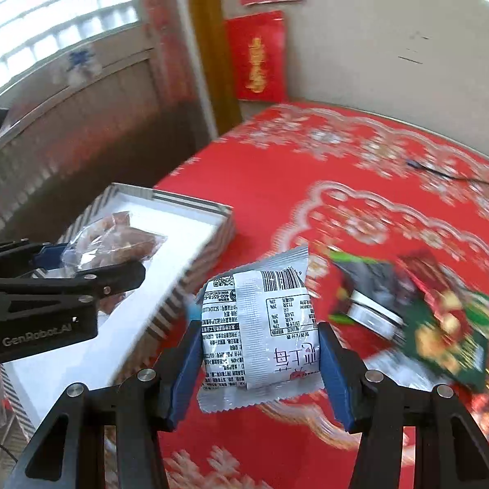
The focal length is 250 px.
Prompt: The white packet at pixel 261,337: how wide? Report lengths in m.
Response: Approx. 0.051 m.

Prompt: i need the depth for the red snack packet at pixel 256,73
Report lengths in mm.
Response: Approx. 504 mm.

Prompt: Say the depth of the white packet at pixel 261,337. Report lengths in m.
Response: Approx. 0.106 m.

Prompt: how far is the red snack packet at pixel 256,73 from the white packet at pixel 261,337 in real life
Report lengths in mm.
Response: Approx. 661 mm.

